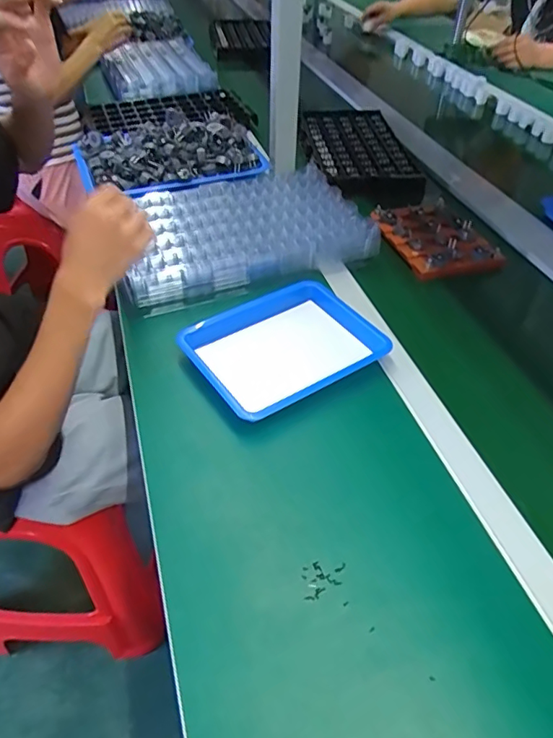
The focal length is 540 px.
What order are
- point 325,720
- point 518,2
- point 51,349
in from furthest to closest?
point 518,2 → point 51,349 → point 325,720

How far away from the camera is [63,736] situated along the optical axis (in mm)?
953

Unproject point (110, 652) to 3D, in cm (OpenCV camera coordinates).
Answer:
(-31.5, 54.0, 102.0)

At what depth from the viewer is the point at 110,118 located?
1141mm

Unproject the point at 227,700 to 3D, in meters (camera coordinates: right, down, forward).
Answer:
(-0.037, 0.246, 0.397)

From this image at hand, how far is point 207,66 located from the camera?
1293mm

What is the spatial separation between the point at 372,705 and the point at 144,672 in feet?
2.589

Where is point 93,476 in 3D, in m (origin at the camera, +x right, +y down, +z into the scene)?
(-0.250, 0.147, 0.732)

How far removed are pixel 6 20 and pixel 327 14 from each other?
69.76 inches

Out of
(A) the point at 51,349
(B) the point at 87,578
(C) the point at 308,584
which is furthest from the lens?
(B) the point at 87,578

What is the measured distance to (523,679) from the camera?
41.9 centimetres

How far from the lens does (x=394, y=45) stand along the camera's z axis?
1610mm

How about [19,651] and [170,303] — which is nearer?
[170,303]

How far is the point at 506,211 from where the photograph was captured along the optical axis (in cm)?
174.6

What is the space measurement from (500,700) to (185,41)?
154.8cm

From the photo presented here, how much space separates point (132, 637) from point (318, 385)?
71.7 cm

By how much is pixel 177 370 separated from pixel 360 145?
0.698 meters

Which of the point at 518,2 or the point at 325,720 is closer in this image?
the point at 325,720

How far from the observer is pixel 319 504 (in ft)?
1.696

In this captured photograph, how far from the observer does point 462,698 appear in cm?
40.5

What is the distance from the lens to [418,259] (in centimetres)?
81.8

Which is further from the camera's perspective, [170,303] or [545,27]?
[545,27]

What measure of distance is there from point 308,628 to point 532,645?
0.602ft
